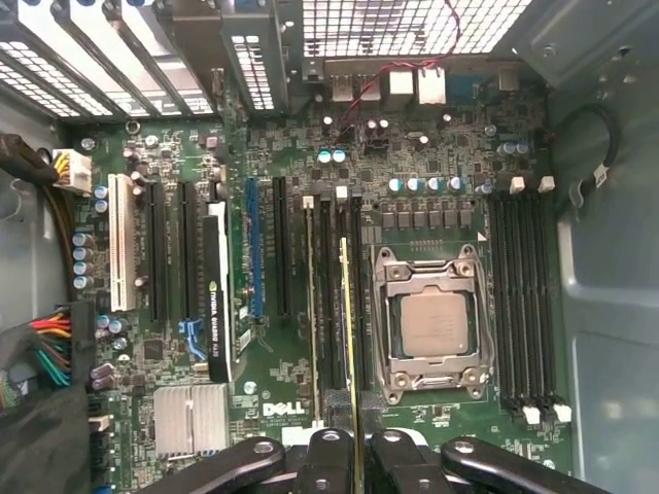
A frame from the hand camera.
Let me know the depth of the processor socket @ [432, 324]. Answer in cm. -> 26.5 centimetres
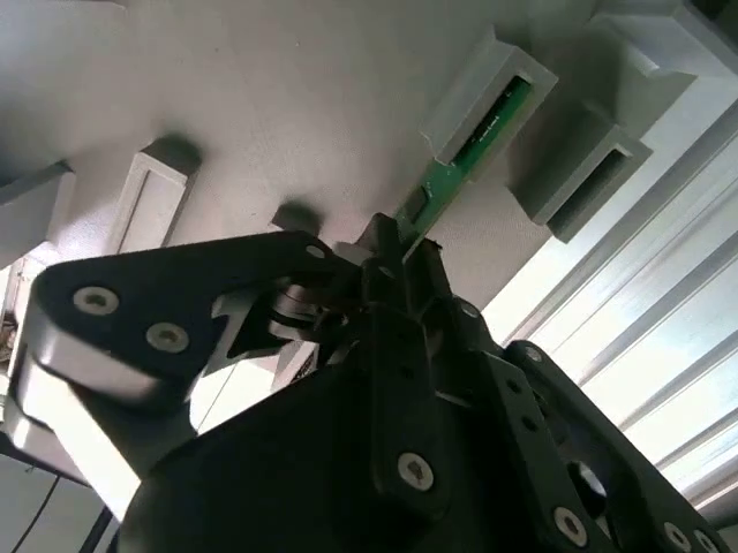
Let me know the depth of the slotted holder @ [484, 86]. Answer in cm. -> 12.3 centimetres
